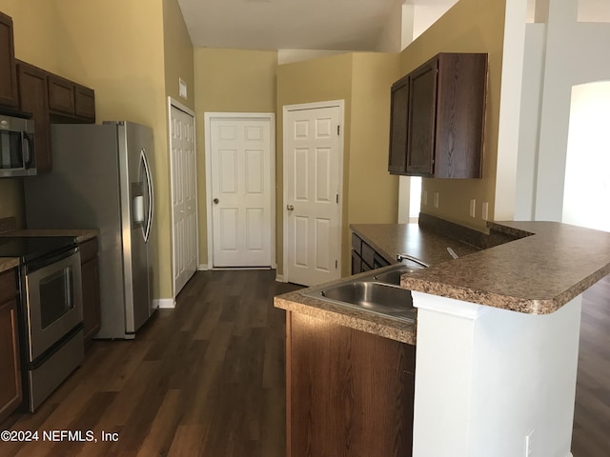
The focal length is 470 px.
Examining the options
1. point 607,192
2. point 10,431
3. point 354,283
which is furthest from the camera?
point 607,192

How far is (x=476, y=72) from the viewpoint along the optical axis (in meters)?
2.86

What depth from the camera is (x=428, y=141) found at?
2955mm

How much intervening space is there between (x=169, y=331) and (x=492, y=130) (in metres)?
2.98

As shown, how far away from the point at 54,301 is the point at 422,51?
11.4 feet

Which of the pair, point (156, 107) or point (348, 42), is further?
point (348, 42)

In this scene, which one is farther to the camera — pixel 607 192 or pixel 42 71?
pixel 607 192

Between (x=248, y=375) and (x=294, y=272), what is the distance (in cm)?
257

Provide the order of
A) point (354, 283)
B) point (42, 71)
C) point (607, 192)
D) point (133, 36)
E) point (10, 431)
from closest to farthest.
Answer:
point (354, 283) → point (10, 431) → point (42, 71) → point (133, 36) → point (607, 192)

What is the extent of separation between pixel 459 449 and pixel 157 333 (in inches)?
127

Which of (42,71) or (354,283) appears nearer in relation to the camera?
(354,283)

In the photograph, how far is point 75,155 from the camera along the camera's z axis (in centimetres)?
360

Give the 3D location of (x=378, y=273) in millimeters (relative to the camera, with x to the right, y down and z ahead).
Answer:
(356, 218, 2254)

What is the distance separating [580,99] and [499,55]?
5.55m

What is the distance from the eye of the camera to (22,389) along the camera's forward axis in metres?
2.59

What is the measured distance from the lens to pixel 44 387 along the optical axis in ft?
9.01

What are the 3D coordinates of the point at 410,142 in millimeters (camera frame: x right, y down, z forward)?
(758, -621, 3361)

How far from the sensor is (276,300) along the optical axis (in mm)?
1736

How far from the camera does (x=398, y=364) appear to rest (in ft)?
4.87

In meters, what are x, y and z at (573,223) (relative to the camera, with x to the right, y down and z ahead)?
(4.41, -0.09, 7.68)

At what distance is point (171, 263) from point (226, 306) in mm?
700

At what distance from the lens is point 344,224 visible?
201 inches

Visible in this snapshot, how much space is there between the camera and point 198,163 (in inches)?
244
